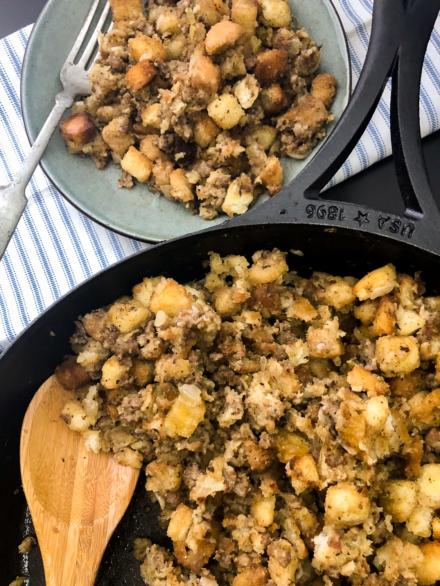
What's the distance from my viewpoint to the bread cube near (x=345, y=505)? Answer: Approx. 28.2 cm.
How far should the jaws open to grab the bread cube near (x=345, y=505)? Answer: Approx. 1.8 cm.
